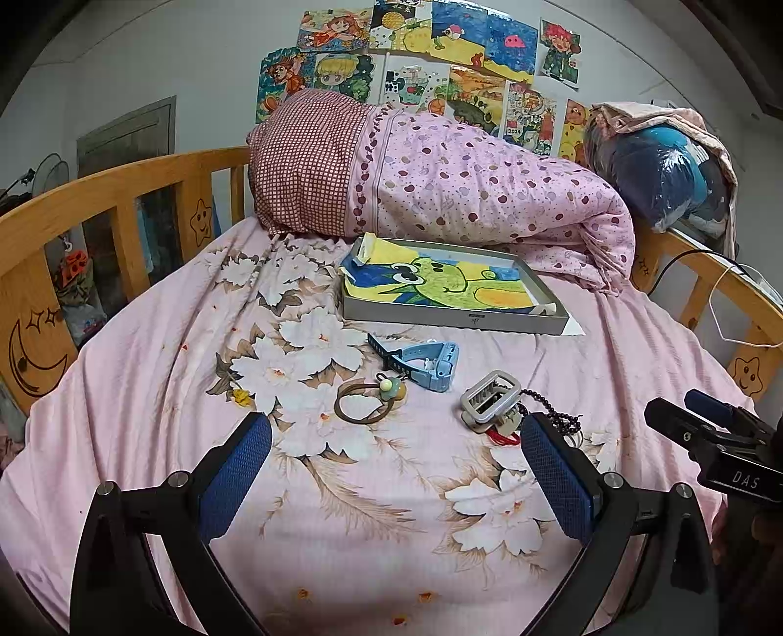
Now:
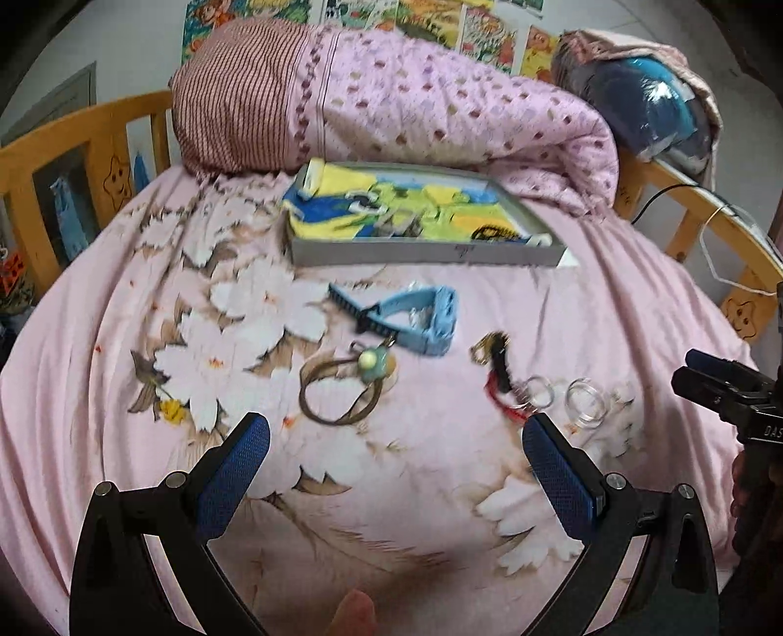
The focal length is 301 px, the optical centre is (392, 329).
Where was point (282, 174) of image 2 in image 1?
[341, 241]
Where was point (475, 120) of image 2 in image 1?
[503, 204]
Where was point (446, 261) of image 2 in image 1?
[463, 326]
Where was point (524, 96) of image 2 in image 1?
[547, 179]
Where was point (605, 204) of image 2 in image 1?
[621, 278]
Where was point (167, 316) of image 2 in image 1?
[243, 336]
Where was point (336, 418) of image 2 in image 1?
[357, 419]
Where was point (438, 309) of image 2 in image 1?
[442, 356]
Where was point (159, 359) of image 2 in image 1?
[235, 364]
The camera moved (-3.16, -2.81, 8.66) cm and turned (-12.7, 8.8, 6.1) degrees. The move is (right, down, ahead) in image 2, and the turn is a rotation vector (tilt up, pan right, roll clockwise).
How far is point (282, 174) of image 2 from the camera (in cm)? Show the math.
In image 1: (341, 241)
Lens distortion: too large to triangulate
Depth by eye ≈ 45.6 cm
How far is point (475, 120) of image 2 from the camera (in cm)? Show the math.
In image 1: (503, 204)
Lens distortion: too large to triangulate
Depth by eye ≈ 40.1 cm
